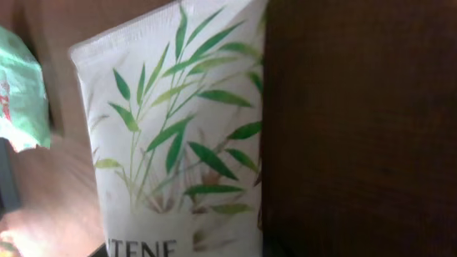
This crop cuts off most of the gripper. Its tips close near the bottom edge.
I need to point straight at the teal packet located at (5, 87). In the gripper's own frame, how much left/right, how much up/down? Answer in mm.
left by 169 mm; up by 22 mm

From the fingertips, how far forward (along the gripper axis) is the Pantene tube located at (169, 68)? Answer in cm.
approx. 0.5 cm

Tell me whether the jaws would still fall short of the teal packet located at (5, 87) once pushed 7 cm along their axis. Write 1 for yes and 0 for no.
1

